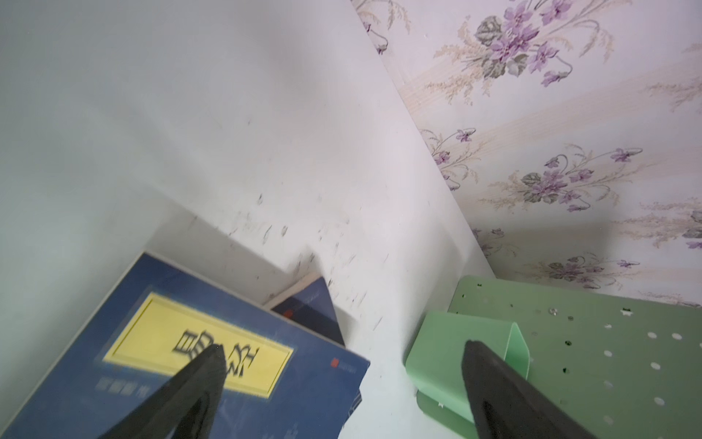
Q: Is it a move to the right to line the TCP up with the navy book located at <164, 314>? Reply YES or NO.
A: NO
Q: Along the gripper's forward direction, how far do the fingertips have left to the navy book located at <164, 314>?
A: roughly 3.1 centimetres
